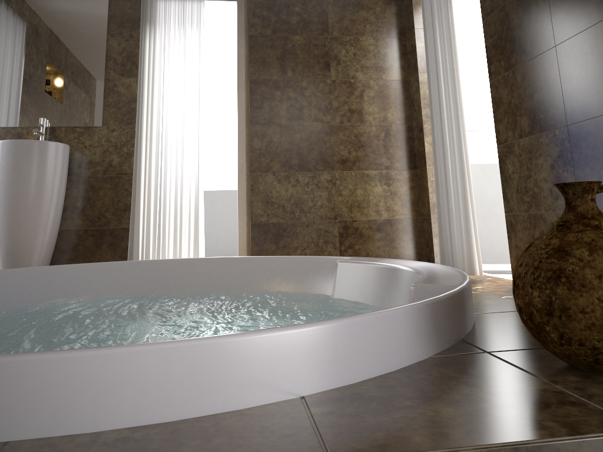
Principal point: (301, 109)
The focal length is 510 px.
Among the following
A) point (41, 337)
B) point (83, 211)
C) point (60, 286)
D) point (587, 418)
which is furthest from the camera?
point (83, 211)

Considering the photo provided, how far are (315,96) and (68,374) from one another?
338 cm

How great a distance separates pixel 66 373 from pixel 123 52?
136 inches

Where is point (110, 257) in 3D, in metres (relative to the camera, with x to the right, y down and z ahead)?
(-1.30, 1.01, 3.46)

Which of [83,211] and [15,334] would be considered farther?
[83,211]

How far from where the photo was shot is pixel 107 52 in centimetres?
376

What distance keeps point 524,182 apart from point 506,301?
1.26 metres

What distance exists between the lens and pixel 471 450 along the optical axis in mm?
501

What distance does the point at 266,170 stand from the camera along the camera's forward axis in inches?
147

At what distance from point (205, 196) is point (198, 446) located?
5.75 metres

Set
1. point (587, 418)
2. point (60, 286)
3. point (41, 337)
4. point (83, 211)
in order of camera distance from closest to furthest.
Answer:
point (587, 418) < point (41, 337) < point (60, 286) < point (83, 211)

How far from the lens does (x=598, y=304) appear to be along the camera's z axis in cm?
67

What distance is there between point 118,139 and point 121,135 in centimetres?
3

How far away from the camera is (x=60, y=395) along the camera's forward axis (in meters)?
0.57

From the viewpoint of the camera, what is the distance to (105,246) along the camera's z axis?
346 centimetres

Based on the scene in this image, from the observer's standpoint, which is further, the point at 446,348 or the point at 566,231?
the point at 446,348

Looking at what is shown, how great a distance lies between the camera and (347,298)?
1786 mm

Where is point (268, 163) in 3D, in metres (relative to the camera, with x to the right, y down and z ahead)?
(-0.24, 0.40, 3.75)

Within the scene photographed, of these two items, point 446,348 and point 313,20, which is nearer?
point 446,348

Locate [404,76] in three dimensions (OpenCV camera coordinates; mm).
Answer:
(818, -261, 4051)

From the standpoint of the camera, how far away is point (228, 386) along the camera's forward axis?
626 millimetres

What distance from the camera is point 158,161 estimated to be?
3602 mm

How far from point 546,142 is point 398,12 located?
83.1 inches
